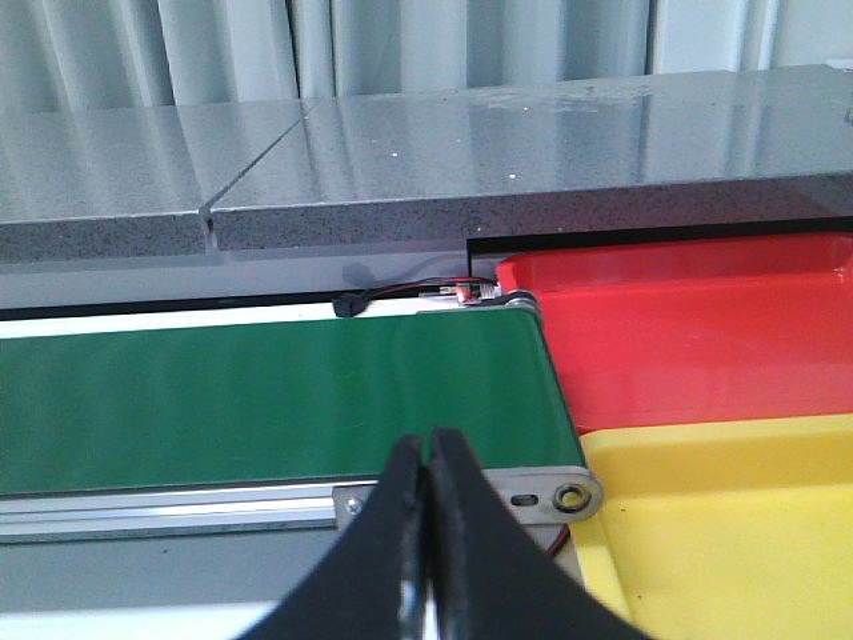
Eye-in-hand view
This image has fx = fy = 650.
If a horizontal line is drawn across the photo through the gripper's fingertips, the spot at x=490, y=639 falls below it.
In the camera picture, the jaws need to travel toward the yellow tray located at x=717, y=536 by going down.
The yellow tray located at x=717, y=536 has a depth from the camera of 31.7cm.
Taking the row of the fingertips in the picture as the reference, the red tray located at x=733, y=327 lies above it.
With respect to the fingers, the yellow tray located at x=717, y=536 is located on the right.
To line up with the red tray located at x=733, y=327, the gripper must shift right.
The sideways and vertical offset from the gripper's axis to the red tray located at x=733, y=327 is 23.6cm to the right and 12.1cm down.
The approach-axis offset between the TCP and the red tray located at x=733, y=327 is 36.2cm.
